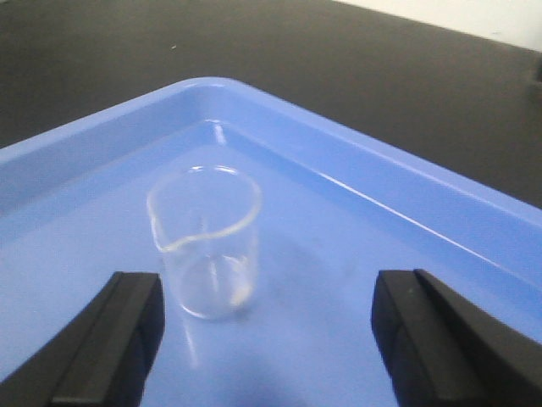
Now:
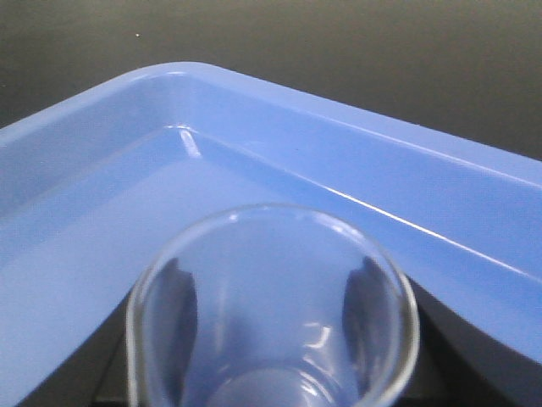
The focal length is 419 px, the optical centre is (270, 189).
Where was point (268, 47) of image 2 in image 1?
[276, 70]
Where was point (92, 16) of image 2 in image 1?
[136, 26]
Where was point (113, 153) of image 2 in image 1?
[167, 134]
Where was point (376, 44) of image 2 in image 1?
[356, 77]
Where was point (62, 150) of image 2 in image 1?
[137, 128]
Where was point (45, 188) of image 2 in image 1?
[124, 151]
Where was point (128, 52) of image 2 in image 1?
[168, 61]
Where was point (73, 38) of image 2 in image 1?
[123, 43]
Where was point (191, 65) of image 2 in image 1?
[225, 81]
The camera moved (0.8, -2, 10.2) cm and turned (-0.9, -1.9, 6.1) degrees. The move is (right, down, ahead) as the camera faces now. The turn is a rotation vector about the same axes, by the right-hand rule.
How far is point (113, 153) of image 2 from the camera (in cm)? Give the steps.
Match in image 1: (167, 134)
Lens distortion: small
Without the rotation = (167, 134) rotated by (0.9, 1.9, -6.1) degrees = (176, 138)
Shift in x = 176 − 113 = 63 px
Pixels from centre = 176 − 270 = -94 px
Depth = (focal length × move right − pixels from centre × move ahead) ÷ shift = (419 × 0.8 − (-94) × 10.2) ÷ 63 = (335.2 − (-958.8)) ÷ 63 = 1294 ÷ 63 = 20.5 cm
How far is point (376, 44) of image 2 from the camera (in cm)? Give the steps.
Match in image 1: (356, 77)
Lens distortion: small
Without the rotation = (356, 77) rotated by (0.9, 1.9, -6.1) degrees = (358, 60)
Shift in x = 358 − 376 = -18 px
Pixels from centre = 358 − 270 = 88 px
Depth = (focal length × move right − pixels from centre × move ahead) ÷ shift = (419 × 0.8 − 88 × 10.2) ÷ (-18) = (335.2 − 897.6) ÷ (-18) = -562.4 ÷ (-18) = 31.2 cm
